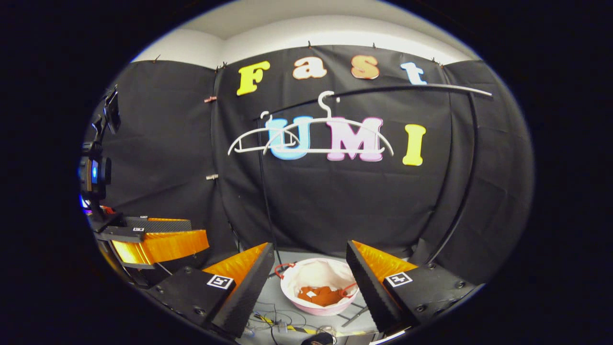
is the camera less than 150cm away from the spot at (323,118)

yes

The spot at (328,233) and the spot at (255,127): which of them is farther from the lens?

the spot at (328,233)

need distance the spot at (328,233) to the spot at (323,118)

95.9cm

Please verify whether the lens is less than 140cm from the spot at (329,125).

yes

